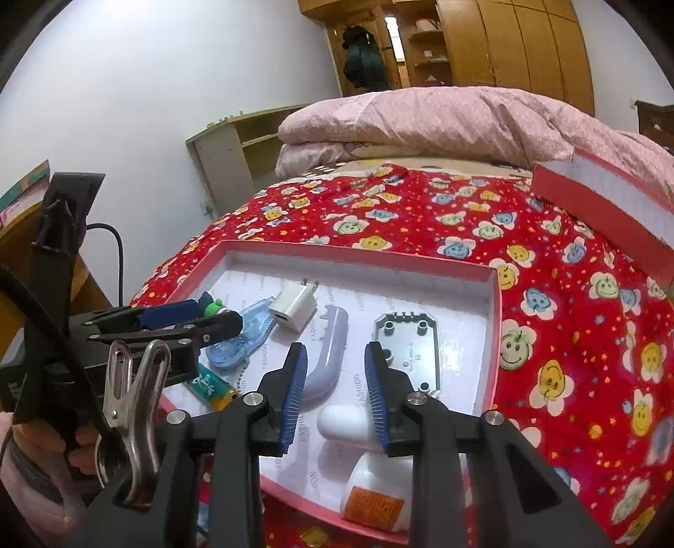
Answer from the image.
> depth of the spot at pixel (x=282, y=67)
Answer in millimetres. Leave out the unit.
1711
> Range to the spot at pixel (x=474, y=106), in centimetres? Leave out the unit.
50
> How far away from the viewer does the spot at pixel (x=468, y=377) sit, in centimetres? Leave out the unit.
14
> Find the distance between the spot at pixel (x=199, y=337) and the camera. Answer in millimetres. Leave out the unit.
141
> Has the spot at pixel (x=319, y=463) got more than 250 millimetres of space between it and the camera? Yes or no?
no
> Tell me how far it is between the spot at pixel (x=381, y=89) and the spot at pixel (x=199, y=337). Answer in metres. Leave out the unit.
3.16
